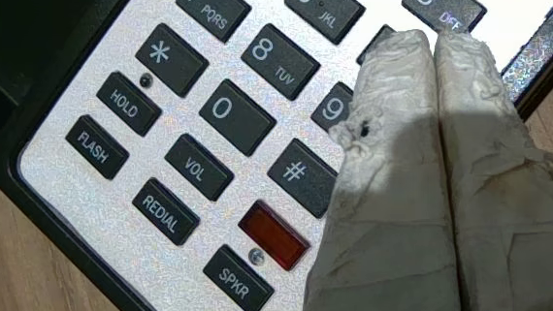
Input: Please give distance of the keys seen at column 326, row 4 from the spot at pixel column 182, row 173. [inches] Round it. Use a full sentence.
Output: The distance from the keys seen at column 326, row 4 to the spot at pixel column 182, row 173 is 2 in.
Input: The keys seen at column 326, row 4 and the spot at pixel column 13, row 52: which of them is farther from the lens? Use a full sentence.
Output: Of the keys seen at column 326, row 4 and the spot at pixel column 13, row 52, the camera is farther from the spot at pixel column 13, row 52.
Input: Let me know the depth of the spot at pixel column 63, row 67. [inches] Round it. Use a full sentence.
Output: Relative to the camera, the spot at pixel column 63, row 67 sits at a depth of 6 in.
Input: Checking: how far is the spot at pixel column 182, row 173 from my camera right now? [inches] Round it. Use a full sentence.
Output: The image puts the spot at pixel column 182, row 173 at a depth of 6 in.
Input: Tell me the distance between the camera and the spot at pixel column 243, row 204. [inches] Round it. Use a full sentence.
Output: The z-distance from the camera to the spot at pixel column 243, row 204 is 5 in.
Input: What distance separates the spot at pixel column 99, row 110 from the camera? [inches] Round it. Use a full sentence.
Output: Seen from the camera, the spot at pixel column 99, row 110 lies at a depth of 6 in.
